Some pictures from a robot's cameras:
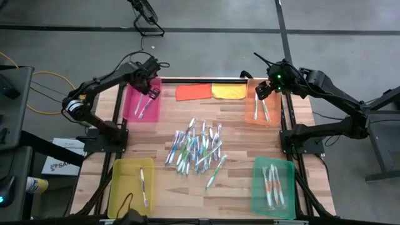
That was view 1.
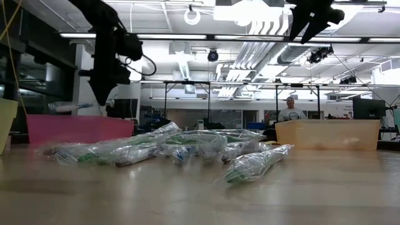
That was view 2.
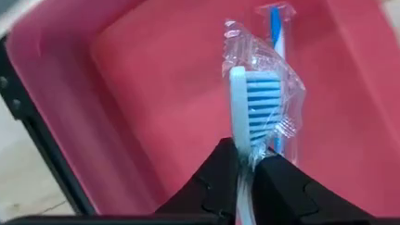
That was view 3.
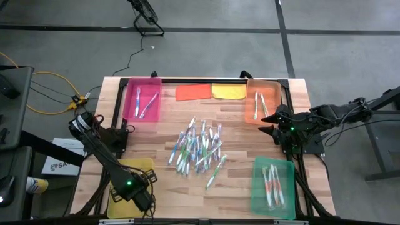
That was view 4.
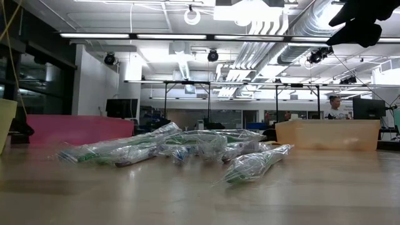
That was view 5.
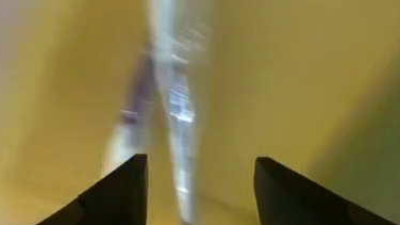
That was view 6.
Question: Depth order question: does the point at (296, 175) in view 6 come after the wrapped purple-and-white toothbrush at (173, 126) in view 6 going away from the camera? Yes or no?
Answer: No.

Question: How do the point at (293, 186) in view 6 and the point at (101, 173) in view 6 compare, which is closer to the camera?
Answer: point at (293, 186) in view 6

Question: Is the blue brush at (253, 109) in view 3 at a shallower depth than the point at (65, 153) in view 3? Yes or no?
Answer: Yes.

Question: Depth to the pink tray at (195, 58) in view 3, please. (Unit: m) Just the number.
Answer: 0.221

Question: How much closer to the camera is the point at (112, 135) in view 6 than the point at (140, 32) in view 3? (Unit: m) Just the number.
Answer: 0.033

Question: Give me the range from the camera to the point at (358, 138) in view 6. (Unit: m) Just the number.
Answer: 0.236

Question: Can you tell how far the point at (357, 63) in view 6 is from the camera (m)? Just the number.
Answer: 0.212

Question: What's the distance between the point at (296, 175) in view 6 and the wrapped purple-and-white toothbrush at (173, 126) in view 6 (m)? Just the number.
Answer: 0.117

